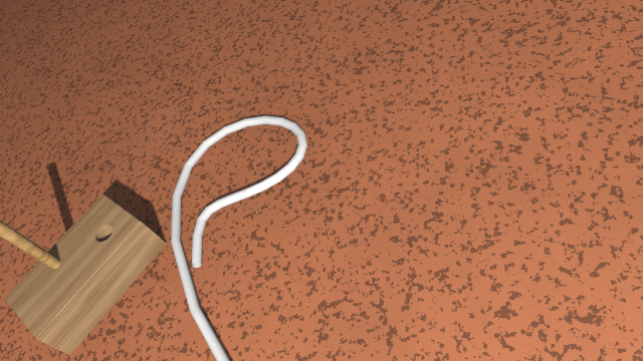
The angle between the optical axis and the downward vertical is 42 degrees.
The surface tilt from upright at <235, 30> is 90 degrees.
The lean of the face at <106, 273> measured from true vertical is 0 degrees.
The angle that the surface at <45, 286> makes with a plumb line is 90 degrees.
